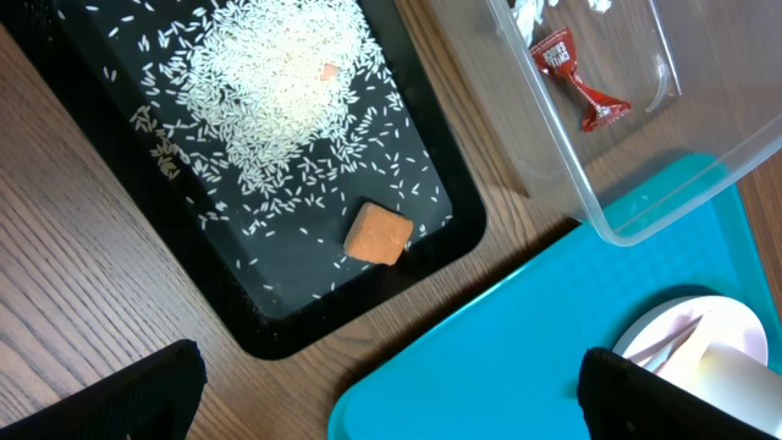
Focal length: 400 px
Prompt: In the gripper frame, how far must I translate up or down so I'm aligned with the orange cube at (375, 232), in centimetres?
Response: You'd move 5.5 cm down.

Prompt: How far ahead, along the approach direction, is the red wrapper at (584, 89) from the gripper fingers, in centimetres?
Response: That'd be 23.4 cm.

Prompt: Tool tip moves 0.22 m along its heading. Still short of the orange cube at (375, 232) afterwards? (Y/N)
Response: N

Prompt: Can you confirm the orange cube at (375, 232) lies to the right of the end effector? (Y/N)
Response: N

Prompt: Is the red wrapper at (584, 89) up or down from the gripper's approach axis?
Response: You'd move up.

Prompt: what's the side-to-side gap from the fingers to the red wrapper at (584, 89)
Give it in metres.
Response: Should be 0.142 m to the right.

